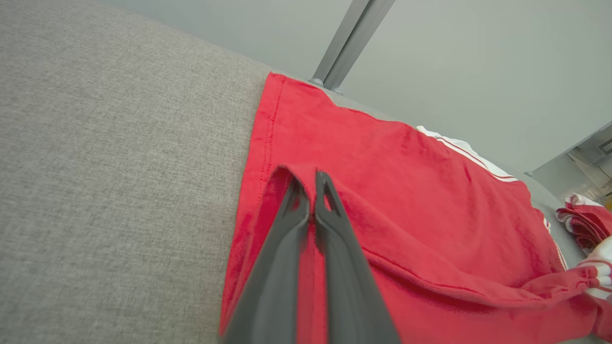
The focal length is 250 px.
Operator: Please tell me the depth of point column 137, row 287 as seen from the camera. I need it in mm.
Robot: 106
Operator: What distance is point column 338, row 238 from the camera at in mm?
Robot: 75
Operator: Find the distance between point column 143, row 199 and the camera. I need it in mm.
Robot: 128
